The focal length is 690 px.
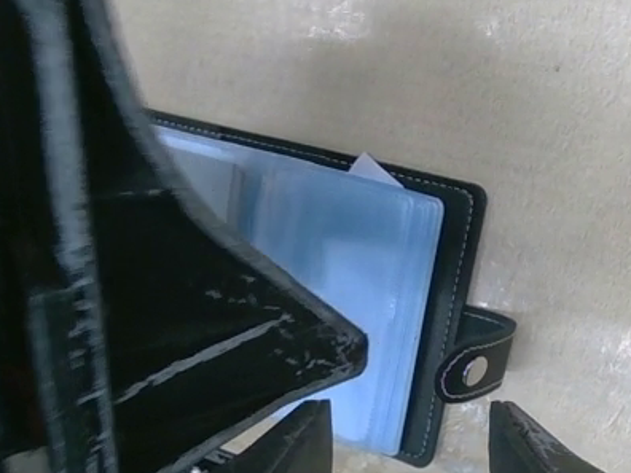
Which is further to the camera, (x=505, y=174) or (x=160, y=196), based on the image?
(x=505, y=174)

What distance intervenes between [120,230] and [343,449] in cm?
15.6

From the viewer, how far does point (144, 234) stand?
0.145m

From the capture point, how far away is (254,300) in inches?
6.51

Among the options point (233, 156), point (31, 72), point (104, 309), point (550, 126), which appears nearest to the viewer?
point (31, 72)

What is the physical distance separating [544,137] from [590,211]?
0.026 metres

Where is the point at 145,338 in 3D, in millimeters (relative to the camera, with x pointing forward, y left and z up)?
(153, 36, -22)

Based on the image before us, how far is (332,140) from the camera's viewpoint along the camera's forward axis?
243 mm

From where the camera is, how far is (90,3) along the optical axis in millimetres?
117

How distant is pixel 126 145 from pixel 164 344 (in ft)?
0.151

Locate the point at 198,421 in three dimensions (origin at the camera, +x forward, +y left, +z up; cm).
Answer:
(16.4, 2.7, -4.3)

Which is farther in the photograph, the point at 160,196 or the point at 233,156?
the point at 233,156

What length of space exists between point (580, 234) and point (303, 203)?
9.4 cm

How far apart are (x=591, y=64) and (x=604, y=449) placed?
0.122 m

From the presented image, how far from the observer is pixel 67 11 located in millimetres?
118

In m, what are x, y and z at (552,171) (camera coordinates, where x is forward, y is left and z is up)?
(0.207, -0.073, 0.020)

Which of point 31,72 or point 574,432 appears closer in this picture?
point 31,72

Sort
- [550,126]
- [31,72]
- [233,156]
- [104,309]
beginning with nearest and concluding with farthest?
[31,72] → [104,309] → [550,126] → [233,156]

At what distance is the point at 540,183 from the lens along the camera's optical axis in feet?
0.687

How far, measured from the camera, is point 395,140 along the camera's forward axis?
0.760 feet

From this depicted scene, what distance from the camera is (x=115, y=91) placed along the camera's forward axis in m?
0.124

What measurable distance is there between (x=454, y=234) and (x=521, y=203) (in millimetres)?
24

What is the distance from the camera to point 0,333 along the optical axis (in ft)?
0.440
